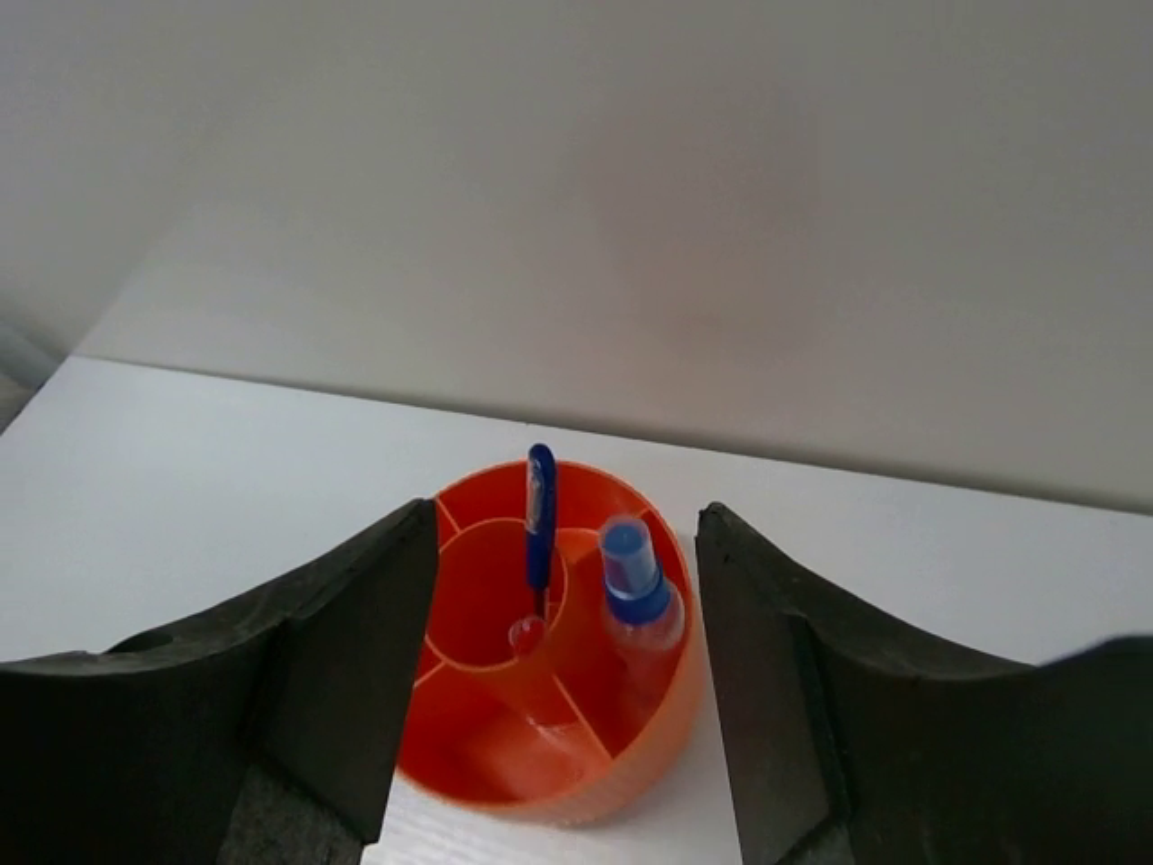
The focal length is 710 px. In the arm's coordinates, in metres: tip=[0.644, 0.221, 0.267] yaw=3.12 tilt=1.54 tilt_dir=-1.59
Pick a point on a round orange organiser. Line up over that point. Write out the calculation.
Round orange organiser: pixel (543, 737)
Spot straight below the gripper: (670, 713)
Error right in the picture ≈ -0.073 m
Error up in the picture ≈ 0.016 m (measured in the arm's xy plane; from this camera angle, the point appears below the landing spot)
Picture right, in the arm's axes = (cos(yaw), sin(yaw)) = (cos(3.12), sin(3.12)) = (-1.000, 0.022)
Picture up, in the arm's axes = (-sin(yaw), cos(yaw)) = (-0.022, -1.000)
Move = error right × picture right + error up × picture up = -0.073 × (-1.000, 0.022) + 0.016 × (-0.022, -1.000) = (0.073, -0.018) m
New position = tip + move = (0.644, 0.221) + (0.073, -0.018) = (0.717, 0.203) m
Distance to move = √(0.073² + (-0.018)²) = 0.075 m
Lined up before the move (within 0.02 m)? 0.075 ≥ 0.02, so no
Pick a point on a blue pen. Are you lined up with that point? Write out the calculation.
Blue pen: pixel (543, 467)
Spot straight below the gripper: (670, 713)
Error right in the picture ≈ -0.030 m
Error up in the picture ≈ 0.068 m
Picture right, in the arm's axes = (cos(yaw), sin(yaw)) = (cos(3.12), sin(3.12)) = (-1.000, 0.022)
Picture up, in the arm's axes = (-sin(yaw), cos(yaw)) = (-0.022, -1.000)
Move = error right × picture right + error up × picture up = -0.030 × (-1.000, 0.022) + 0.068 × (-0.022, -1.000) = (0.029, -0.069) m
New position = tip + move = (0.644, 0.221) + (0.029, -0.069) = (0.673, 0.152) m
Distance to move = √(0.029² + (-0.069)²) = 0.075 m
Lined up (within 0.02 m)? 0.075 ≥ 0.02, so no
